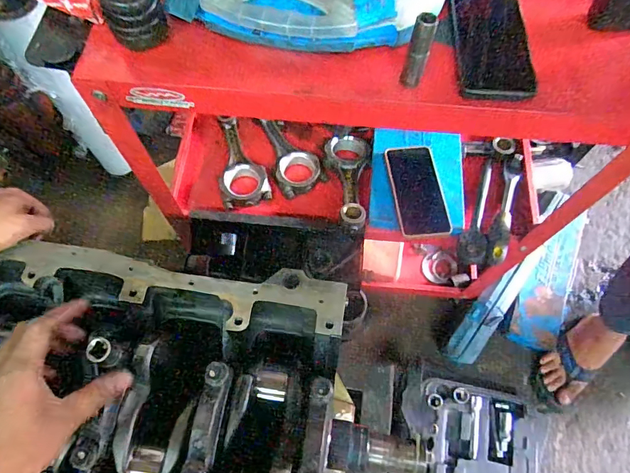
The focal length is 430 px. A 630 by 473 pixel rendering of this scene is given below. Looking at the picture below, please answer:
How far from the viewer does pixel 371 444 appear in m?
0.411

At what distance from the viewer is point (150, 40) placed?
0.463 m

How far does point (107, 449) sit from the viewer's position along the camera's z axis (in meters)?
0.385

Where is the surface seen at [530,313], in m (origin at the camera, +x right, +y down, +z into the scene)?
(0.516, 0.185, 1.040)

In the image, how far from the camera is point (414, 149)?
0.749 metres

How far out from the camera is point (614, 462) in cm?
96.2

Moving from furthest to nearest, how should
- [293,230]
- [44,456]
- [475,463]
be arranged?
[475,463] → [293,230] → [44,456]

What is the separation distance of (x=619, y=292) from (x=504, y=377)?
30.5 centimetres

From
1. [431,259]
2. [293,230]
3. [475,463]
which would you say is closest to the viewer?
[293,230]

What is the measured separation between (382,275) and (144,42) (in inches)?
26.77

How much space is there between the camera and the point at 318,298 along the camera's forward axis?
42.4 cm

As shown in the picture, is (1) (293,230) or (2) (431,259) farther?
(2) (431,259)

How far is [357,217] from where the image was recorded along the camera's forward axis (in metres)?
0.700

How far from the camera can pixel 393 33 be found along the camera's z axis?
0.455 meters

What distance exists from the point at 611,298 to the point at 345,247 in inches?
26.16

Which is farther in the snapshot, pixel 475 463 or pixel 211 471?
pixel 475 463

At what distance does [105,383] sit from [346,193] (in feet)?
1.652

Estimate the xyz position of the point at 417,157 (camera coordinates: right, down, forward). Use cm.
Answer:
(17.2, -13.3, 73.6)

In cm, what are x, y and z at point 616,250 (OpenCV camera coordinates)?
(79.0, 3.8, 114.9)

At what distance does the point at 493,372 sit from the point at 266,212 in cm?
64.7

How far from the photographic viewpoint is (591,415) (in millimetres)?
984

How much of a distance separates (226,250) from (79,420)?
431 mm

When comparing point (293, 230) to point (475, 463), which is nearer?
point (293, 230)
